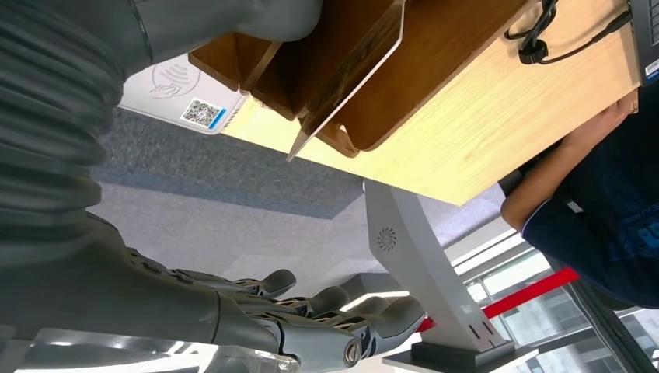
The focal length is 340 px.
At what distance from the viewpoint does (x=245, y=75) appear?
139mm

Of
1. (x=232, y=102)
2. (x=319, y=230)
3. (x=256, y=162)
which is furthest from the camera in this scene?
(x=319, y=230)

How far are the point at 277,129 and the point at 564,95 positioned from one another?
1.235 ft

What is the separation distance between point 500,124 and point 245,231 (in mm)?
1977

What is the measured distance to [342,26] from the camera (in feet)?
0.44

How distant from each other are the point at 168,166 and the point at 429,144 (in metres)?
1.38

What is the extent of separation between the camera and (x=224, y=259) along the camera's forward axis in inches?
97.23

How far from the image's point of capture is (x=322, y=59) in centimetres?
14.1

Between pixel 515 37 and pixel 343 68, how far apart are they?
27.1cm

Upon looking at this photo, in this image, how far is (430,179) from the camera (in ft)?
1.66

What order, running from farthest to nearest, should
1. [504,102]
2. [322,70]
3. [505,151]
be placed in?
[505,151] → [504,102] → [322,70]

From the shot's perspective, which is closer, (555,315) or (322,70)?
(322,70)

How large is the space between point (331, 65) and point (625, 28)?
401mm

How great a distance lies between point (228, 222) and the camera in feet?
6.77

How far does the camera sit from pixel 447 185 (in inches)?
21.28

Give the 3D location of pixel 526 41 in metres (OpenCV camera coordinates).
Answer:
(0.178, -0.134, 0.299)

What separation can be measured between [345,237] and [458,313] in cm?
168.0

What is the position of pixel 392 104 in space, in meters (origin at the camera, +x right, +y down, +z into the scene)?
(0.027, -0.037, 0.145)

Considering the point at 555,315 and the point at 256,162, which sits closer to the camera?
the point at 256,162

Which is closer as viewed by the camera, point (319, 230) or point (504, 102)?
point (504, 102)

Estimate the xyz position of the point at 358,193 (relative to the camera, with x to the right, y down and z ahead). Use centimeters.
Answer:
(20.1, 1.6, 224.1)

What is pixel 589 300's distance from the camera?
3.04m

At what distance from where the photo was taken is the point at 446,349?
111.6 centimetres
